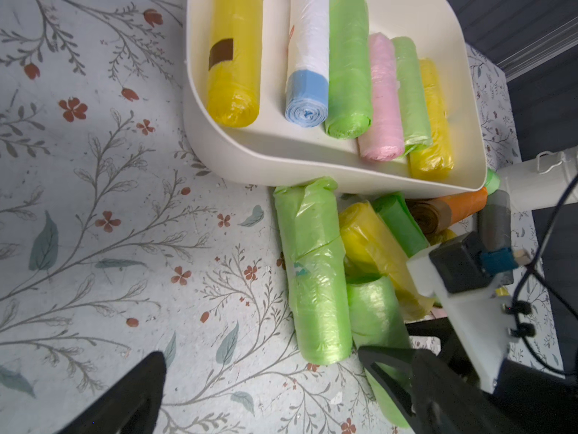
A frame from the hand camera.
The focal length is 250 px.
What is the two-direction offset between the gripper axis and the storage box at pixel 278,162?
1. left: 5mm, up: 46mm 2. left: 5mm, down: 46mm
1.
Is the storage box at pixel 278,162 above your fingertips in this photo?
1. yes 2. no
1.
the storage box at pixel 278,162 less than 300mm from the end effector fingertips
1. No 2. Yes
2.
